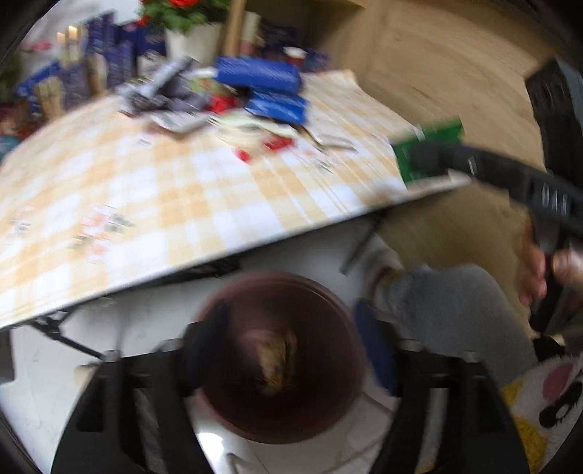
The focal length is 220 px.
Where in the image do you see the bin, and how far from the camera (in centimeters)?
(328, 419), 23.6 centimeters

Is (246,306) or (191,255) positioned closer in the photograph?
(191,255)

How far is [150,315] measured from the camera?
1.817 ft

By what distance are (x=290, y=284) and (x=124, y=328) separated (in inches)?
22.05

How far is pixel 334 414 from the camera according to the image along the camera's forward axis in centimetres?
24.0

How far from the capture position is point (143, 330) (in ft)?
1.71

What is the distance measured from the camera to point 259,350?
0.47 m

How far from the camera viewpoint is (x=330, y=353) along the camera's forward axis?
1.256 ft

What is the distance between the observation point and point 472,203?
1.680ft

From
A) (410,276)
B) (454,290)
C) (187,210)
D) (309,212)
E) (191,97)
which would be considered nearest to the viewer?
(187,210)

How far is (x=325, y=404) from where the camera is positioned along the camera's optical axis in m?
0.29

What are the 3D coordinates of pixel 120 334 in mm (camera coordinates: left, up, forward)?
(512, -278, 491)

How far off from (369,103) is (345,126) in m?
0.30

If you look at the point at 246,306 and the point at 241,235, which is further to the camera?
the point at 246,306

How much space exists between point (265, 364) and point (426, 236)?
676 millimetres

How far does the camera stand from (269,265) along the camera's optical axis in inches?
29.13

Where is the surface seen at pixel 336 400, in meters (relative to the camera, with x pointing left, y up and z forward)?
(-0.071, -0.239, 0.273)

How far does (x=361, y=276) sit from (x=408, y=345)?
74.4 cm
